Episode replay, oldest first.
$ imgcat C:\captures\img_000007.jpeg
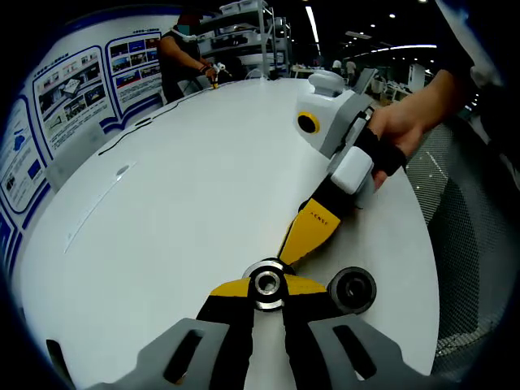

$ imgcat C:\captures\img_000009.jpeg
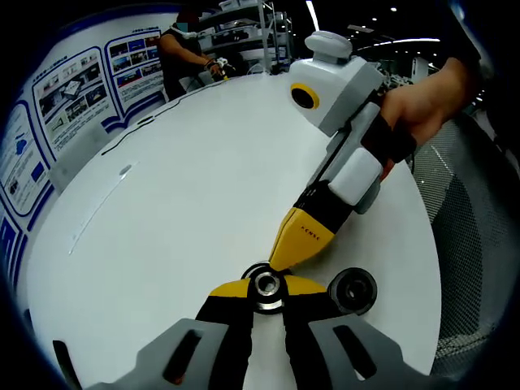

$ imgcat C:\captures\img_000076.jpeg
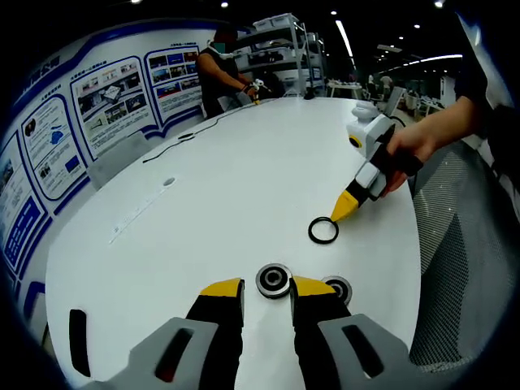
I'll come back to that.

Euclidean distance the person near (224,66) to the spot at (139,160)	1060 millimetres
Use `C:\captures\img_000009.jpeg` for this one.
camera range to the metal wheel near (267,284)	131 millimetres
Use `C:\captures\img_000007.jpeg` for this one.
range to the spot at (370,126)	127 millimetres
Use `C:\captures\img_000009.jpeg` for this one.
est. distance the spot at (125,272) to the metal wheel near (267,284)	178 millimetres
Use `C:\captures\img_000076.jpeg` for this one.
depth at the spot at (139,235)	298 millimetres
